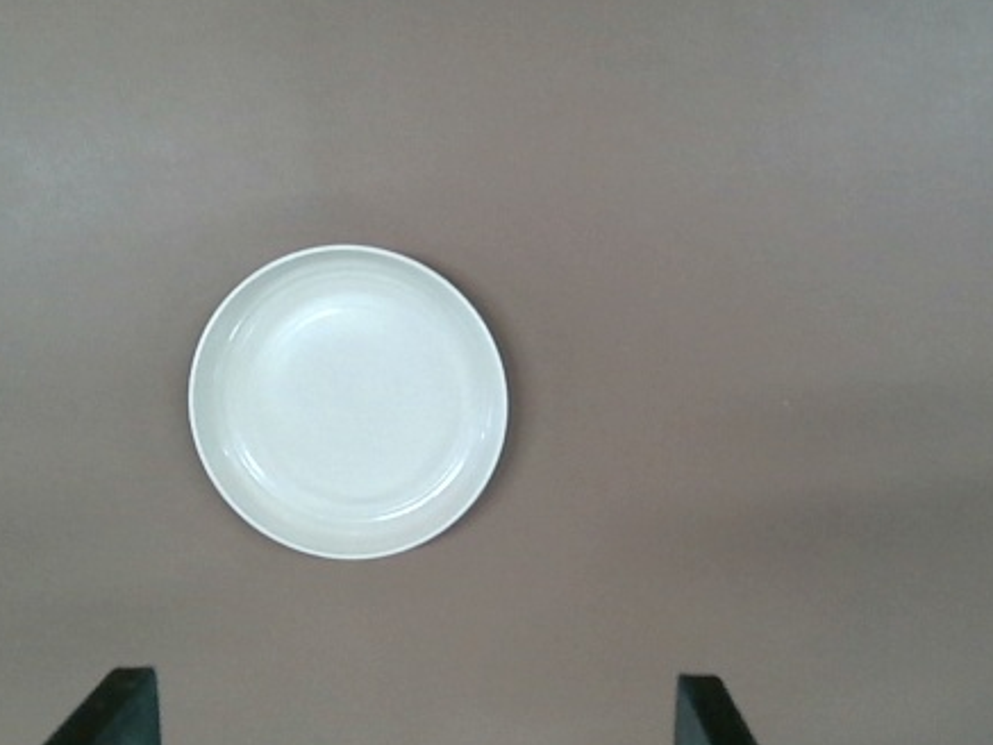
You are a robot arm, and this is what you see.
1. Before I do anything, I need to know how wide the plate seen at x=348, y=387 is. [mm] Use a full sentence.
For the plate seen at x=348, y=387, the width is 198 millimetres.
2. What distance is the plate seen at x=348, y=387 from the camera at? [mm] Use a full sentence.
Looking through the camera, the plate seen at x=348, y=387 is about 565 millimetres away.
